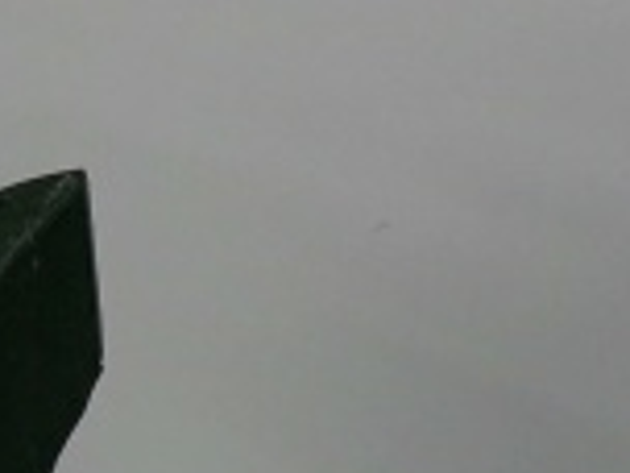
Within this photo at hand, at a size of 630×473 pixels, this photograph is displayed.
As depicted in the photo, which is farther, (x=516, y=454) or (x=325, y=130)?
(x=325, y=130)

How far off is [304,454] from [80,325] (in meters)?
0.13

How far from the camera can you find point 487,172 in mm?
261

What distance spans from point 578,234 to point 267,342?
88 millimetres

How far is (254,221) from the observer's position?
0.26 m

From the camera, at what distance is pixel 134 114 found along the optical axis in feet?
0.96

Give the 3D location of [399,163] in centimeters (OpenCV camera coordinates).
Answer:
(2.6, -2.2, 26.7)

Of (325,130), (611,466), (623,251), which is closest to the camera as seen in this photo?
(611,466)

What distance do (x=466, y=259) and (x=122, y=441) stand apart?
9.8 cm

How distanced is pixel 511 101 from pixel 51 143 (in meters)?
0.15

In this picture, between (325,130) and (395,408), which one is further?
(325,130)

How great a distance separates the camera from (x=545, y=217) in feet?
0.81

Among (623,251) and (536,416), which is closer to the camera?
(536,416)

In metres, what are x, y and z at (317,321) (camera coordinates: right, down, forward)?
(0.001, 0.021, 0.236)

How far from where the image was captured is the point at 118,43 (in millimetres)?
318

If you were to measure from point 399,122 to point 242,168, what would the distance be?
0.166 ft

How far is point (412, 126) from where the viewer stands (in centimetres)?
27.6

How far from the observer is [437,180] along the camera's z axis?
26.1cm

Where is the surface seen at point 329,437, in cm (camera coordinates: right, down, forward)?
(0.4, 4.6, 21.6)

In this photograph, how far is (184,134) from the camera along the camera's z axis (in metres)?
0.28

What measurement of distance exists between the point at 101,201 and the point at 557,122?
139 mm

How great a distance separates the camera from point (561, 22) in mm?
299

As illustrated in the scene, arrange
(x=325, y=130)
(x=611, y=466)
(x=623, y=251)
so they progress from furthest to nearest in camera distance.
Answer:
(x=325, y=130), (x=623, y=251), (x=611, y=466)
